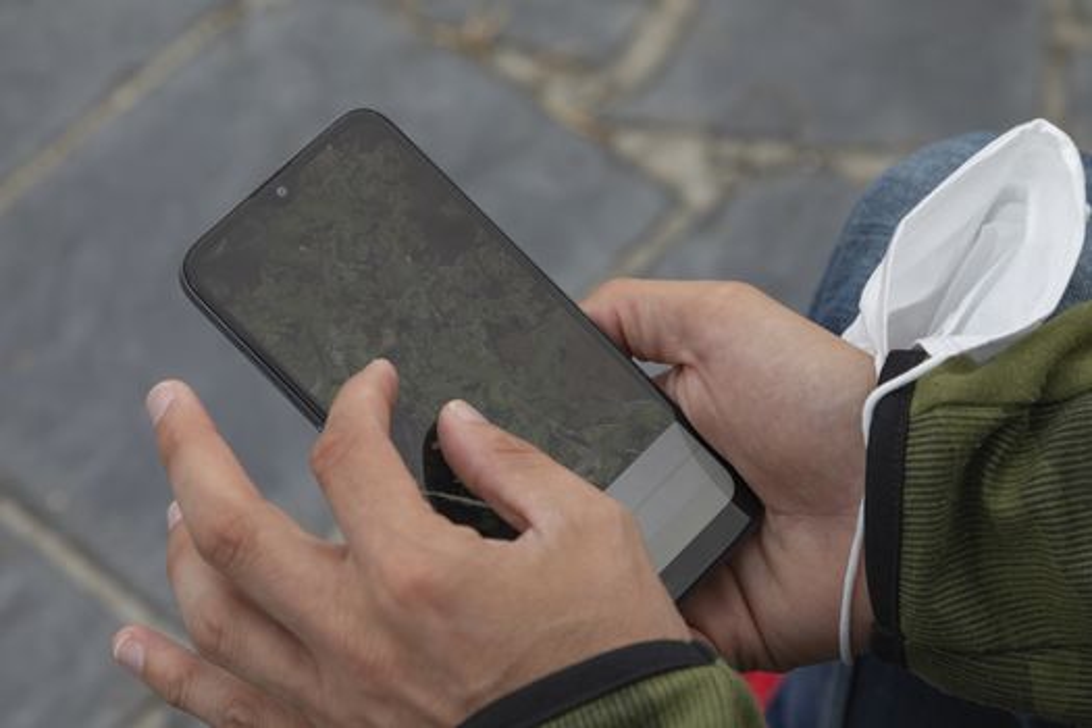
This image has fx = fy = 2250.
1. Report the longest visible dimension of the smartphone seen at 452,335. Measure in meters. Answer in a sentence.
The true length of the smartphone seen at 452,335, not its pixel size, is 0.165 metres.
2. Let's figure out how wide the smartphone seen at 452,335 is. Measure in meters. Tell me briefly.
The smartphone seen at 452,335 is roughly 0.064 metres across.
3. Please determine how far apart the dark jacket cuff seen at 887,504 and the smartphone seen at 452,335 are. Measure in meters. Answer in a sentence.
The real-world distance between the dark jacket cuff seen at 887,504 and the smartphone seen at 452,335 is approximately 0.142 metres.
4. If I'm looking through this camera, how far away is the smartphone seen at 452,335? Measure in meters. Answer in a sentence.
From where the picture was taken, the smartphone seen at 452,335 is about 0.623 metres away.
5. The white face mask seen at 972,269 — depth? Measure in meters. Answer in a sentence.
The camera is separated from the white face mask seen at 972,269 by 0.597 metres.
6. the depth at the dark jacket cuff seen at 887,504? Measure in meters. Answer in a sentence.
In this image, the depth of the dark jacket cuff seen at 887,504 is roughly 0.541 metres.
